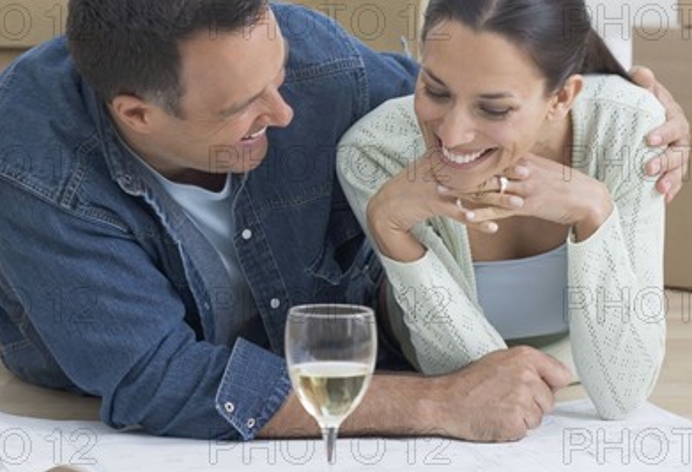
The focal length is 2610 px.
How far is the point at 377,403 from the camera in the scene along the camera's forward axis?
250 cm

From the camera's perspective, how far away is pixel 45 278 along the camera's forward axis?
8.32 ft

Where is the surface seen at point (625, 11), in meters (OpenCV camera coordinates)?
(0.66, -0.53, 6.12)

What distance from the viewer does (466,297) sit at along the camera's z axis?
8.68ft

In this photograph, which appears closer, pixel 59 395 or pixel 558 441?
pixel 558 441

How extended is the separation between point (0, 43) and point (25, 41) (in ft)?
0.14

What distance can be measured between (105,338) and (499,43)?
1.54 ft

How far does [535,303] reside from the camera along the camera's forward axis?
9.09 feet

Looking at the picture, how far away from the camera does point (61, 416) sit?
9.27 feet

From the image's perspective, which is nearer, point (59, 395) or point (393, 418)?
point (393, 418)

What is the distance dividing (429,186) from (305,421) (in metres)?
0.26

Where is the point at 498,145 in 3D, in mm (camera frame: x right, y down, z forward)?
(141, -84, 2420)

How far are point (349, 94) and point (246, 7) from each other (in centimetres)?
40

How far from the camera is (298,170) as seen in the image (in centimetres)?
279

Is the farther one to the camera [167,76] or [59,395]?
[59,395]

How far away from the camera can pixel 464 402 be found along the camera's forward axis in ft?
8.19

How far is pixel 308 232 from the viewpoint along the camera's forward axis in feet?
9.26

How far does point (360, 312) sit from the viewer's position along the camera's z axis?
6.65ft

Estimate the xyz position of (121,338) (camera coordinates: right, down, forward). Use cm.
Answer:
(-21, 10, 248)

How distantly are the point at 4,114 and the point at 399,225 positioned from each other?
16.5 inches

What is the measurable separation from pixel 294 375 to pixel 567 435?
63 cm
